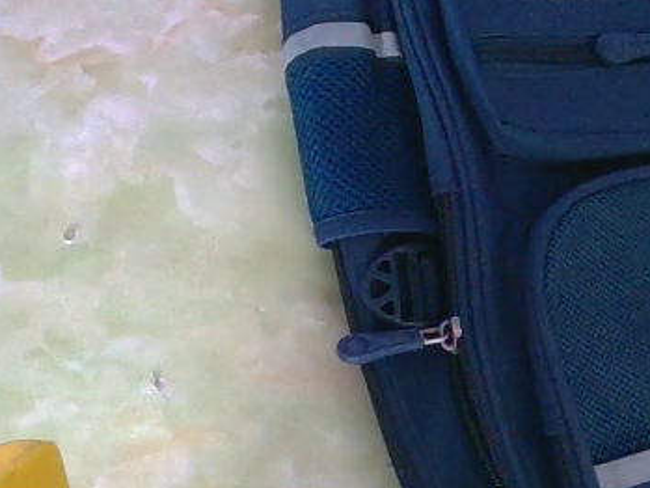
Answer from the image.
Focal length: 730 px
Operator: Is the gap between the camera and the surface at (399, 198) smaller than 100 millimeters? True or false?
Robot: False.
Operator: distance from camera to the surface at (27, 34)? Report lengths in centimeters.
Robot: ~28.6 centimeters.
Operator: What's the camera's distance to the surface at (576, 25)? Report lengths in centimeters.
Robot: ~28.4 centimeters.
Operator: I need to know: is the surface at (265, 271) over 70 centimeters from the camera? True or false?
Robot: False.
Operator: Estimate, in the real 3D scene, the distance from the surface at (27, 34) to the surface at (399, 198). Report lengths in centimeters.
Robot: ~15.5 centimeters.
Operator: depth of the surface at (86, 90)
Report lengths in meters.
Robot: ~0.287 meters.
